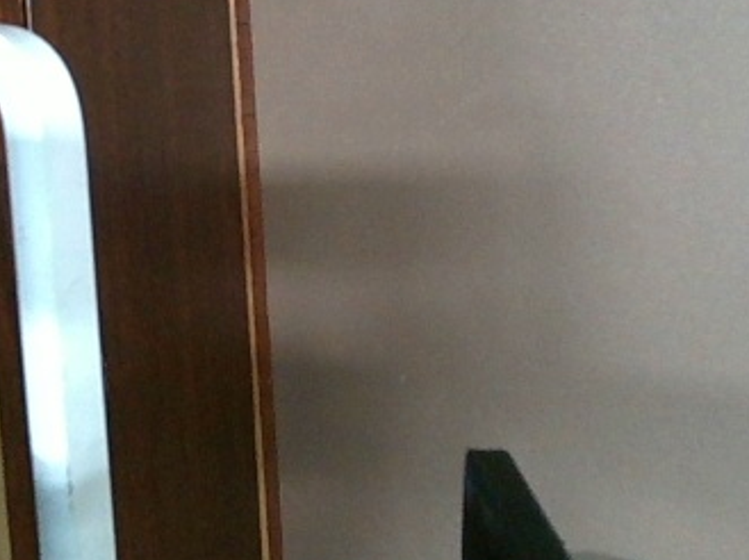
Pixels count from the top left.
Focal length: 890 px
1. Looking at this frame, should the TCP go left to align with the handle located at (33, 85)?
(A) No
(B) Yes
B
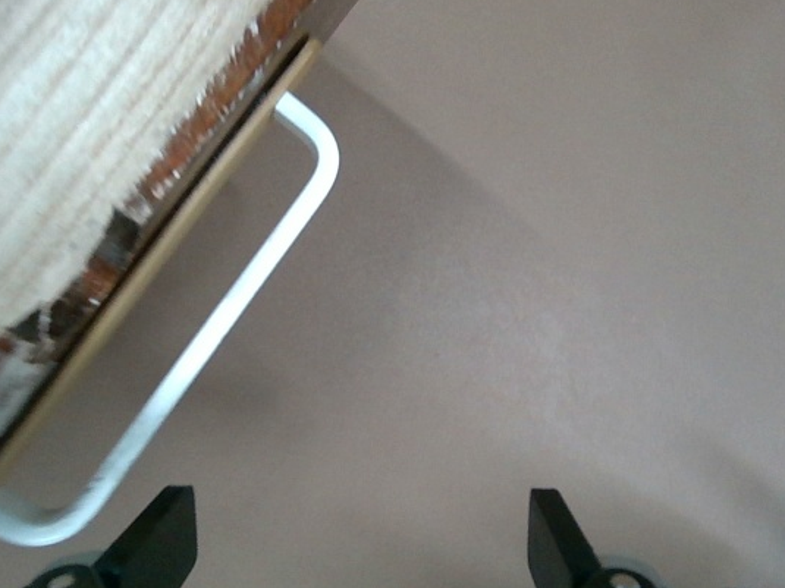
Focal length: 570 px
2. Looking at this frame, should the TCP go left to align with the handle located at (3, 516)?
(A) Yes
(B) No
A
